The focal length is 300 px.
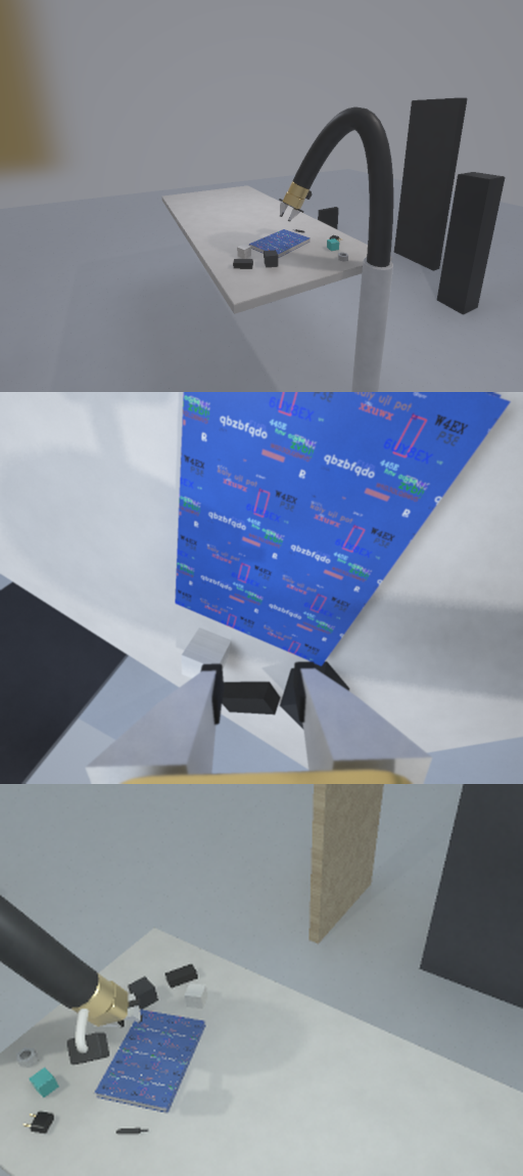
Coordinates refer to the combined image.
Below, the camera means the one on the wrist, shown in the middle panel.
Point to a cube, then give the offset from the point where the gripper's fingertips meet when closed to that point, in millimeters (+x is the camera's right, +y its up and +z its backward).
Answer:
(204, 652), offset (-51, -25, -161)

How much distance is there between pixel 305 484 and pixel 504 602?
0.456 ft

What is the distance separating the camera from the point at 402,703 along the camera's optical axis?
0.892 feet

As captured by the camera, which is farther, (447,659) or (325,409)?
(447,659)

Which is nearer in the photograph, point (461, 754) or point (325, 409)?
point (325, 409)

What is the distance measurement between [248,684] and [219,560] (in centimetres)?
17.1

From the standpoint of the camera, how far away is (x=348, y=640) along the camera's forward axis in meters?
0.244

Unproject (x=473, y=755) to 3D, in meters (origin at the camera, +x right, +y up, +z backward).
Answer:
(1.147, -0.908, -1.646)

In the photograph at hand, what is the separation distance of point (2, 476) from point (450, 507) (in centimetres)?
33.0

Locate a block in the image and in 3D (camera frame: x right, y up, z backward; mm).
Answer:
[250,698], at (-11, -113, -314)

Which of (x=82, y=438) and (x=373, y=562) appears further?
(x=82, y=438)

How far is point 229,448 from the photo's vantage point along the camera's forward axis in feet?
0.524

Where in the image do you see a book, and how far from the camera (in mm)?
(311, 501), 164 mm

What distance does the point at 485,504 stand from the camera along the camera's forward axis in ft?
0.498

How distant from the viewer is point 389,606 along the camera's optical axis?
8.25 inches

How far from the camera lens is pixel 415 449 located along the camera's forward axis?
5.25 inches

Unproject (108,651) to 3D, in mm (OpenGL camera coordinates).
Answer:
(-689, -285, -1368)

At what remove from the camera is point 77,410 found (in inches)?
7.53

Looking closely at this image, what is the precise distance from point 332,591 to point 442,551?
0.066 m

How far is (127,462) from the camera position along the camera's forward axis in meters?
0.204
